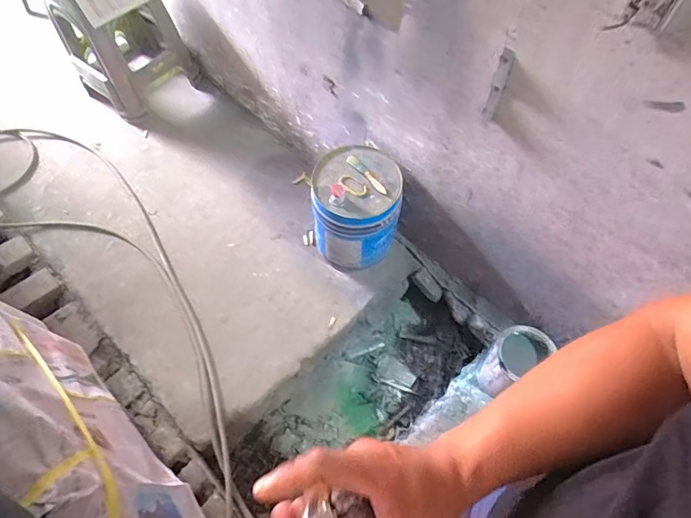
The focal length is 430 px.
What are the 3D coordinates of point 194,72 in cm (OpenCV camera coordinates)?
(-73.4, -90.5, 210.2)

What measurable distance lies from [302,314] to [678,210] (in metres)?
1.091

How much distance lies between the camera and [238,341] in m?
1.434

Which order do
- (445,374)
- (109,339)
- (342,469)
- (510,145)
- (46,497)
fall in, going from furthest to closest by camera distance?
(445,374), (109,339), (510,145), (46,497), (342,469)

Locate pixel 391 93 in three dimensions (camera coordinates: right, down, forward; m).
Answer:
(0.129, -0.464, 1.217)

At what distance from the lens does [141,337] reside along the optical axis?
145.3 cm

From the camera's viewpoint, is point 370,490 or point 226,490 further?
point 226,490

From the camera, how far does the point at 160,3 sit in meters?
1.771

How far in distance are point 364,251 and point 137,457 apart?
0.888 m

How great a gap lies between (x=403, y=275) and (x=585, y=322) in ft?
2.198

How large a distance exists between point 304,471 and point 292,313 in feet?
4.089

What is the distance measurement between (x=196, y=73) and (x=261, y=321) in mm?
1339

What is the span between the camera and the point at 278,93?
1.678m

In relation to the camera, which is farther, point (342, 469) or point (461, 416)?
point (461, 416)

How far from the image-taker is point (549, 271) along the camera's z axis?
3.992 ft

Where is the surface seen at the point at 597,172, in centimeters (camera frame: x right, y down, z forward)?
(50.6, -17.3, 86.9)

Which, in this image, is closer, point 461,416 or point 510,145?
point 510,145

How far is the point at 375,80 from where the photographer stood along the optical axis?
4.013ft

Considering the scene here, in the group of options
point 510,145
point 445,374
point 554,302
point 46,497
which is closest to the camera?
point 46,497

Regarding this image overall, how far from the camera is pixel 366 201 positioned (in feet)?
4.270

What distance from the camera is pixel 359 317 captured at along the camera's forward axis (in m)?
1.551

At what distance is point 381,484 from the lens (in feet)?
0.938

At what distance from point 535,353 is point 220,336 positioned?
98.1 cm
